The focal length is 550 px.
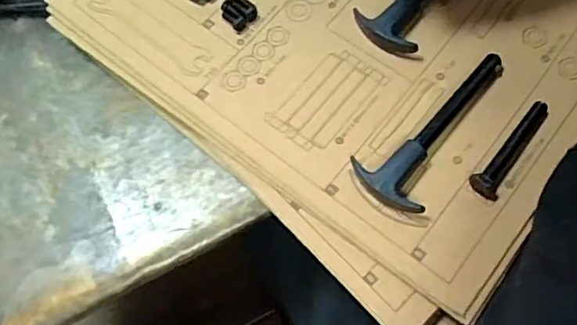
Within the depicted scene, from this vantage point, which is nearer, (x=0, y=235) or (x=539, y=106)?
(x=539, y=106)

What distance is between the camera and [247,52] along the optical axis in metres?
0.405

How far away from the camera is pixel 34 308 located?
382 mm

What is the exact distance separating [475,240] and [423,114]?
0.093 meters

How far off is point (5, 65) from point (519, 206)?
0.404 meters

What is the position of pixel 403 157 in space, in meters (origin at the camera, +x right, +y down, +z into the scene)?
(0.072, -0.003, 0.341)

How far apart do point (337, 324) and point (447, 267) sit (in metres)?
0.147

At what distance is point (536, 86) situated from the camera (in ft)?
1.214

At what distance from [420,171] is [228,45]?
0.169 m

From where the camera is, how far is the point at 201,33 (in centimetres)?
41.6

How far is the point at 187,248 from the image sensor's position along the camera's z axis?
0.390m

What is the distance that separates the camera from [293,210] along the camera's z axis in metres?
0.365

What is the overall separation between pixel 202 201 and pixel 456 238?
0.176 metres

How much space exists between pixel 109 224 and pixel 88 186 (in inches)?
1.37

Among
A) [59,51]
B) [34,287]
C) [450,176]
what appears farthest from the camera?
[59,51]

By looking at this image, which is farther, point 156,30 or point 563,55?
point 156,30

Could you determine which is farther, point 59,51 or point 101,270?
point 59,51

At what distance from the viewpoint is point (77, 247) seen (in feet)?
1.299

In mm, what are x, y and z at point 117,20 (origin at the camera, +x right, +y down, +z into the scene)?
(-129, -107, 425)

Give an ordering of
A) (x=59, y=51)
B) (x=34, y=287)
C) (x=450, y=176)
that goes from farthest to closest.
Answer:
1. (x=59, y=51)
2. (x=34, y=287)
3. (x=450, y=176)

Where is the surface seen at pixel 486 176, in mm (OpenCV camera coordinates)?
(126, 9, 344)

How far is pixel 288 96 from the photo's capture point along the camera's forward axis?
1.271ft

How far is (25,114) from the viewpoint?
0.439 m
